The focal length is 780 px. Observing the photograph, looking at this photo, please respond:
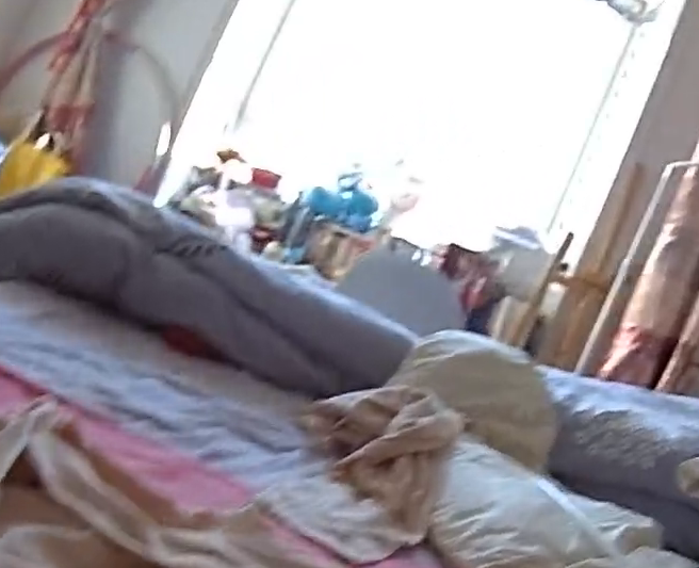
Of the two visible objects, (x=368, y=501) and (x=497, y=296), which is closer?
(x=368, y=501)

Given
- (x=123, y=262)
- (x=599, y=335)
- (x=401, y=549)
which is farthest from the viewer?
(x=599, y=335)

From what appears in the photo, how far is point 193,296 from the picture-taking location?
3.944 ft

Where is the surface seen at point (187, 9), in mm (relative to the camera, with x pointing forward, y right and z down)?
(2758, -598, -1035)

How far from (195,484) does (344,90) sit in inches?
105.86

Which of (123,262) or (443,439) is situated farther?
(123,262)

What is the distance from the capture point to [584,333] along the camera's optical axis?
8.582ft

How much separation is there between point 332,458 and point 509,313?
1924 millimetres

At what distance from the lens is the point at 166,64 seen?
109.65 inches

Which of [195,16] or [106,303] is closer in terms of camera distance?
[106,303]

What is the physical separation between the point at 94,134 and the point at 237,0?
2.317ft

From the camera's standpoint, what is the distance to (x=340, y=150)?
3.16 meters

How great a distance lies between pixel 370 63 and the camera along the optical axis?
10.199 feet

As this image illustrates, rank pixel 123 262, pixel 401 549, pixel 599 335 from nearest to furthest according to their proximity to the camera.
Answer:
pixel 401 549 → pixel 123 262 → pixel 599 335

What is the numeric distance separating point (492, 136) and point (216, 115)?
1083 millimetres

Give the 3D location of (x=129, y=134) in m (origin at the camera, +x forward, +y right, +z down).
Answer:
(2.821, -0.807, -0.577)

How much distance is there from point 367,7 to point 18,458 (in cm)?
290.9

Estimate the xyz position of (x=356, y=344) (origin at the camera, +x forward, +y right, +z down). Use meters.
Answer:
(1.225, 0.011, 0.094)

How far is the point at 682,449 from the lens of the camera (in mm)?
1228

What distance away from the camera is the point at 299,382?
120.6 centimetres

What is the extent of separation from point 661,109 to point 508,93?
0.67 metres

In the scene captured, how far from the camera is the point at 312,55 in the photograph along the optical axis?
311.3 centimetres

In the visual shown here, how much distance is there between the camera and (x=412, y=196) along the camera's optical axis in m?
3.15
